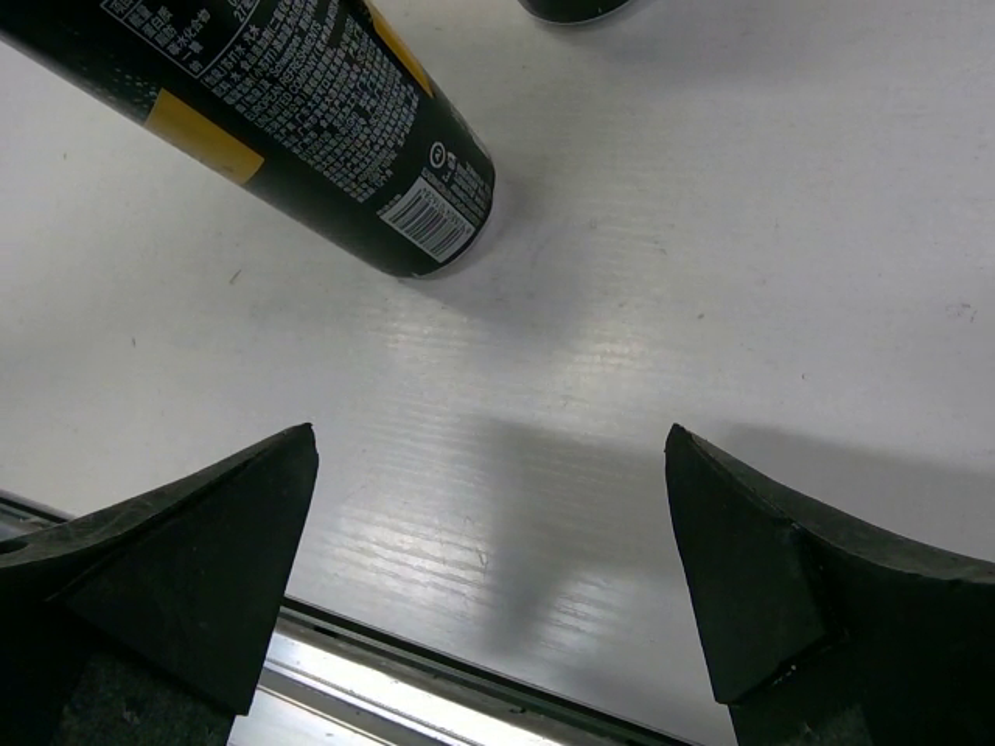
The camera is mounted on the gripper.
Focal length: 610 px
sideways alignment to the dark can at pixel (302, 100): left: 3.9 centimetres
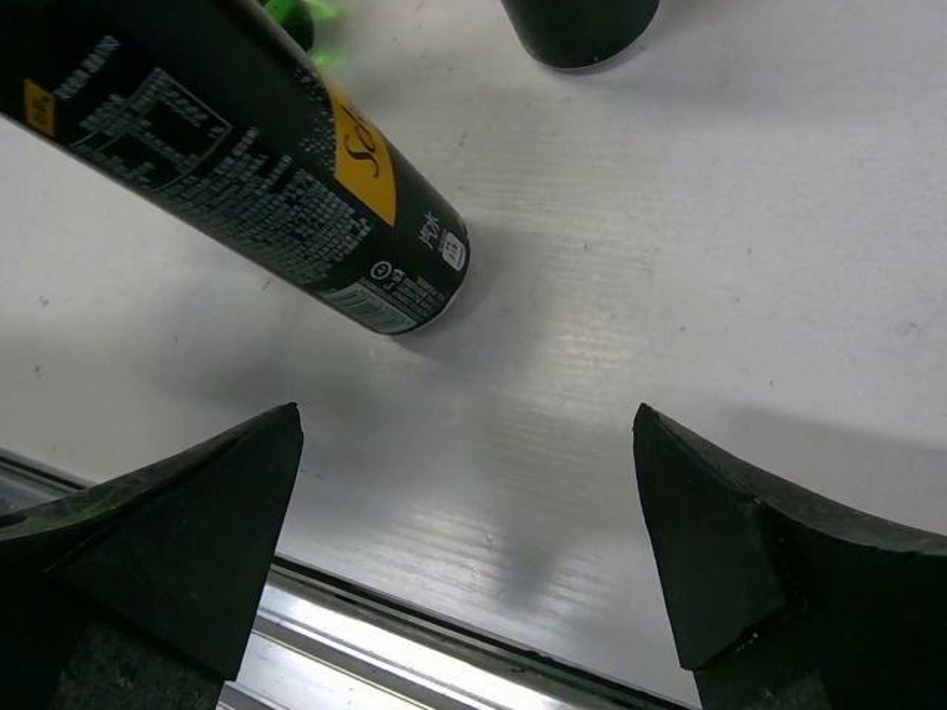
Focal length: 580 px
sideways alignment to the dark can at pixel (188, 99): left: 5.6 centimetres
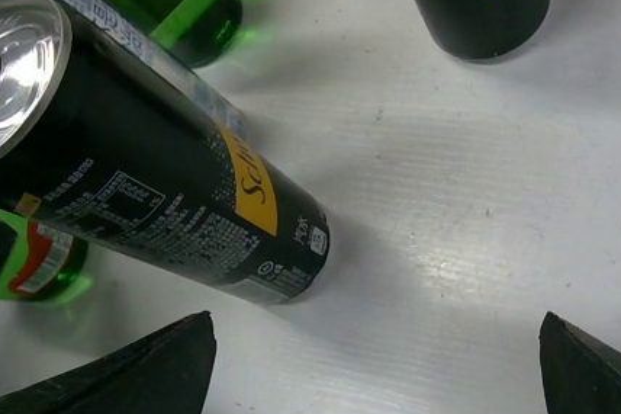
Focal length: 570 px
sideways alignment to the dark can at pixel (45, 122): left: 7.8 centimetres
